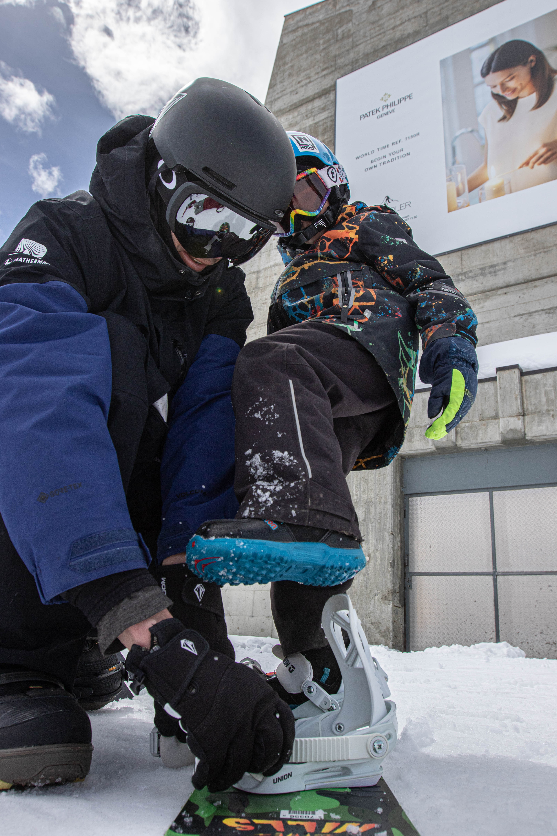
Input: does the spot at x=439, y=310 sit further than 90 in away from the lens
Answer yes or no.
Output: no
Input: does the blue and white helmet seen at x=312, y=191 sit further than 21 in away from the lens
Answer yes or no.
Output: yes
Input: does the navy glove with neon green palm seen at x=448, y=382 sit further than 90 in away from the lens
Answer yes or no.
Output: no
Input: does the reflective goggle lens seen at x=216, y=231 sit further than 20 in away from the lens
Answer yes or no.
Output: yes
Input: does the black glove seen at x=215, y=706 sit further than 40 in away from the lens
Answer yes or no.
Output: no
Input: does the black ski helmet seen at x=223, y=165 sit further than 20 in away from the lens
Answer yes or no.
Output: yes
